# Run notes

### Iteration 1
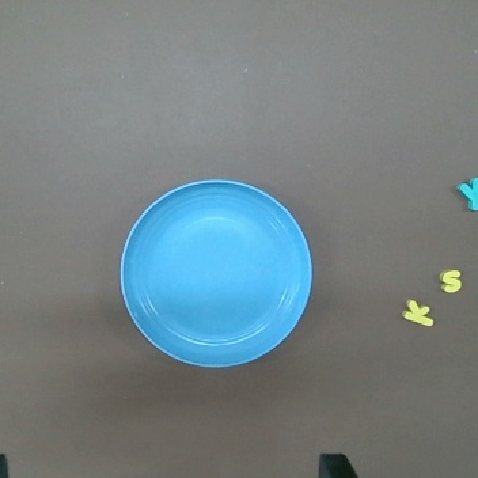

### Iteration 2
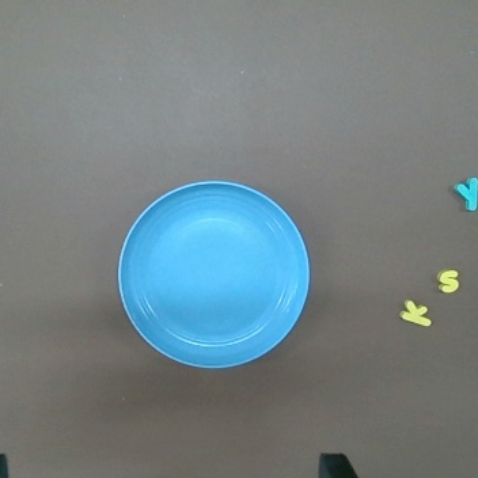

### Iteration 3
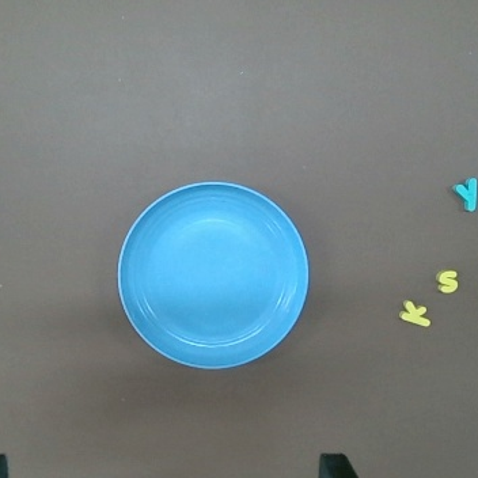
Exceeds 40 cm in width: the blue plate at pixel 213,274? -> no
